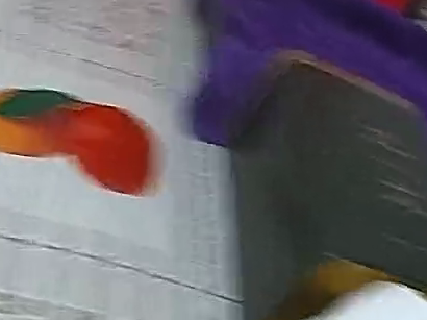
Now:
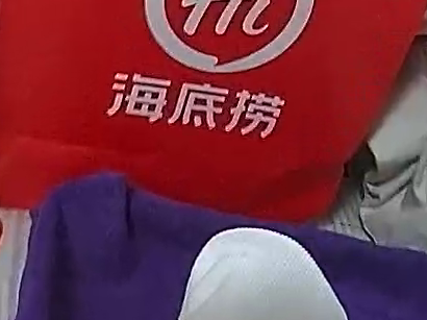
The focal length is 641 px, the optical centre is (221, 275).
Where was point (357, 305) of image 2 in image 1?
[418, 75]
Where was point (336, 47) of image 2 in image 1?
out of view
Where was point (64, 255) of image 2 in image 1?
out of view
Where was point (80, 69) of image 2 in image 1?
out of view
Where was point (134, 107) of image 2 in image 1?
out of view
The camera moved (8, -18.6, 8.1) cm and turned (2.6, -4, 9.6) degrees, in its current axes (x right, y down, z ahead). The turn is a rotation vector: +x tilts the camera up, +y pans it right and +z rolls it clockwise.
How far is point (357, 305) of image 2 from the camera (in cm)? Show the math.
Same point in image 1: (418, 75)
Lens distortion: too large to triangulate
Depth by eye ≈ 39.8 cm
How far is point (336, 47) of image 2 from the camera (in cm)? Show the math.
Same point in image 1: out of view, so can't triangulate
Depth by eye ≈ 33.0 cm
